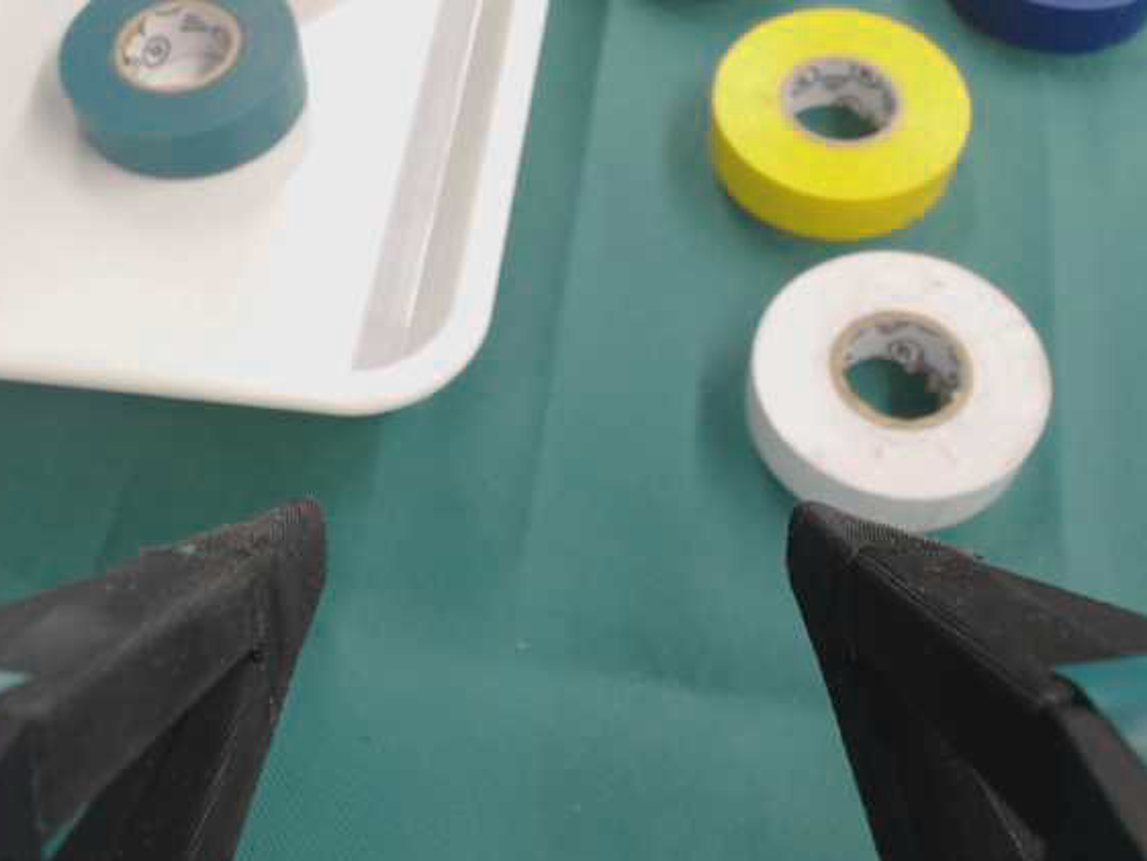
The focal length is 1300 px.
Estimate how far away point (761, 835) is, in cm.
30.2
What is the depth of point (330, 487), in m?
0.346
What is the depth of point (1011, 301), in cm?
37.4
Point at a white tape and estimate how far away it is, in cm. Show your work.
Location: (916, 311)
Endpoints: (754, 345), (1041, 429)
Size in pixels = √((1041 - 754)² + (429 - 345)²) = 299 px
Real size ≈ 7.6 cm
Distance = focal length · real size / size in pixels = 1300 · 7.6 / 299 = 33.0 cm
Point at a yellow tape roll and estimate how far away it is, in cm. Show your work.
Location: (816, 185)
Endpoints: (715, 119), (968, 130)
Size in pixels = √((968 - 715)² + (130 - 119)²) = 253 px
Real size ≈ 7.4 cm
Distance = focal length · real size / size in pixels = 1300 · 7.4 / 253 = 38.0 cm
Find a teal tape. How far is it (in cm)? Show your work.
Location: (185, 86)
Endpoints: (66, 88), (305, 88)
Size in pixels = 305 - 66 = 239 px
Real size ≈ 7.0 cm
Distance = focal length · real size / size in pixels = 1300 · 7.0 / 239 = 38.1 cm
